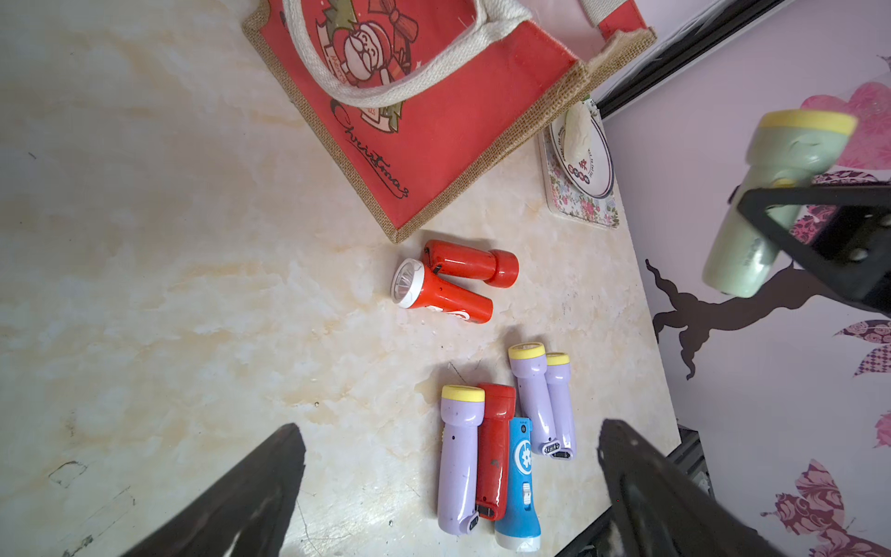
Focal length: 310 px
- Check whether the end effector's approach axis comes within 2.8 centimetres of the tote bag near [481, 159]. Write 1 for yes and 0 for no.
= 0
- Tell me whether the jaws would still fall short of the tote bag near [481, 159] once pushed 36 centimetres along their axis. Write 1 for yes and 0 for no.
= 0
